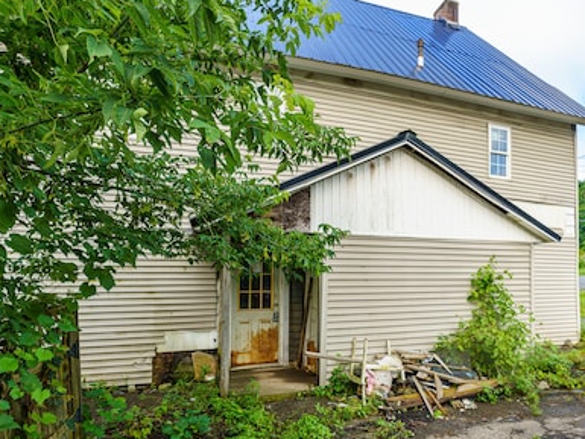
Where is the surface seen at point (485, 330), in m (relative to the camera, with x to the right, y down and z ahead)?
(3.50, 2.01, 6.34)

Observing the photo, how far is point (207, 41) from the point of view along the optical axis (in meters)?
1.77

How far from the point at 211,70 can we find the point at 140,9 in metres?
0.97

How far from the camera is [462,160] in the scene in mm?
8423

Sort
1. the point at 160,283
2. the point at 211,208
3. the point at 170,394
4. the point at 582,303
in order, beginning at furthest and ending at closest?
the point at 582,303 > the point at 160,283 > the point at 170,394 > the point at 211,208

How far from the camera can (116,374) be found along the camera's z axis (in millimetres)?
6595

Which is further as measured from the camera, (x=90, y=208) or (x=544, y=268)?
(x=544, y=268)

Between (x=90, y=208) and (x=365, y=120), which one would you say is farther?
(x=365, y=120)

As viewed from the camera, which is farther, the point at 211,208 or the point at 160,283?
the point at 160,283

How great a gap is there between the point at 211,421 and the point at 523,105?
29.4 ft

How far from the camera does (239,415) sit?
4.76m

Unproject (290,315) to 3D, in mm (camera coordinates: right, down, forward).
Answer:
(26, 1926, 7698)

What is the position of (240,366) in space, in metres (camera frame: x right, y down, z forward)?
(-0.89, 2.73, 7.20)

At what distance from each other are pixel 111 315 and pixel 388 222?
15.1 ft

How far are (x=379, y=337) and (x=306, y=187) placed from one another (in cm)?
320

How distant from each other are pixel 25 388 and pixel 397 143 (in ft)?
16.7

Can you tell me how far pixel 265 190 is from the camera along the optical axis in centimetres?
398

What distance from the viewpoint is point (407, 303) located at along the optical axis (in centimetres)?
707

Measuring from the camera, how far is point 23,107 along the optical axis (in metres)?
1.97

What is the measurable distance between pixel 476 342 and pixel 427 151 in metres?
3.55

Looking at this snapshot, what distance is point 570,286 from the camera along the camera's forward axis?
8.27m

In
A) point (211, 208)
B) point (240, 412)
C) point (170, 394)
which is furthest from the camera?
point (170, 394)

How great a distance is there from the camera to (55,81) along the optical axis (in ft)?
6.51
